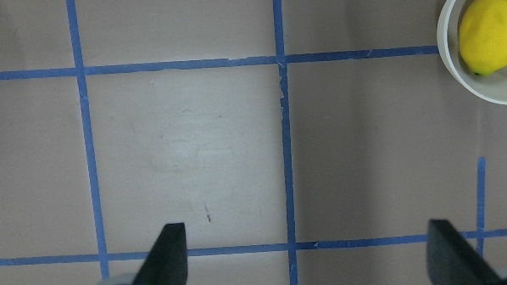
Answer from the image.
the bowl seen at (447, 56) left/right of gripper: right
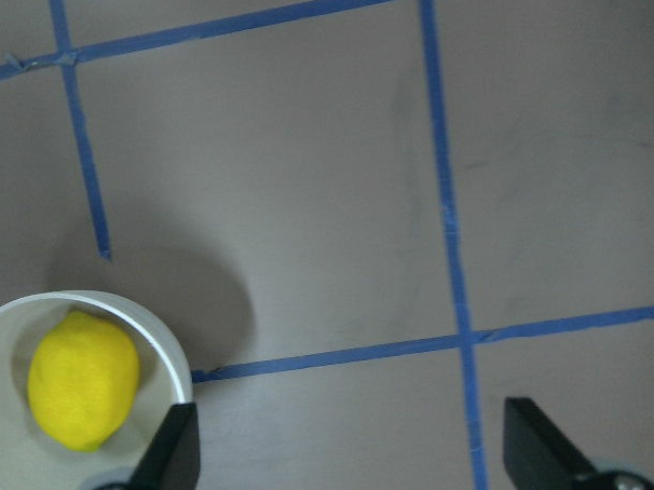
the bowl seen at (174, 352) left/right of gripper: left
